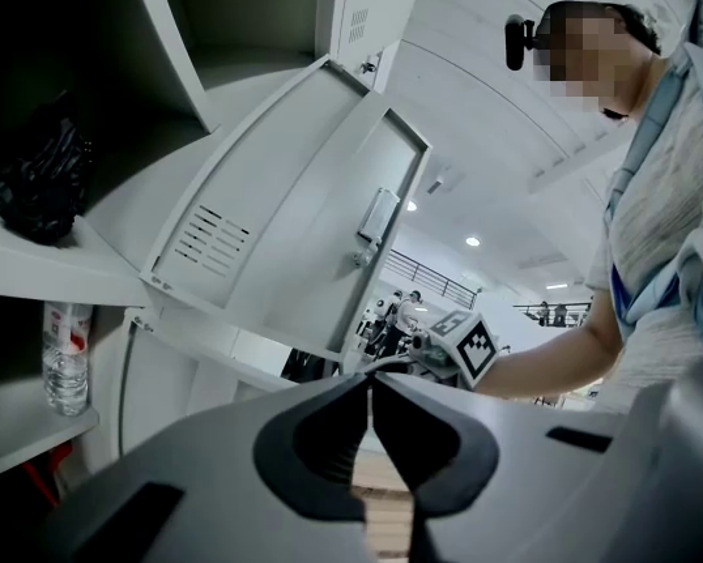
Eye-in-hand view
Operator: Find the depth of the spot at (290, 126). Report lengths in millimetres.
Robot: 222 mm
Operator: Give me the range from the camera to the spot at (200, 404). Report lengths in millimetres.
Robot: 162 mm
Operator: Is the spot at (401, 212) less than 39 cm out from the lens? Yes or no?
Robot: yes
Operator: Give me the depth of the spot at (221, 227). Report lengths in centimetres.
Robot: 19.9 cm
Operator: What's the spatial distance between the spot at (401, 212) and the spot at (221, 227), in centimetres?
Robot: 25.5 cm
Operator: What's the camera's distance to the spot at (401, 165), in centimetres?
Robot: 30.8 cm
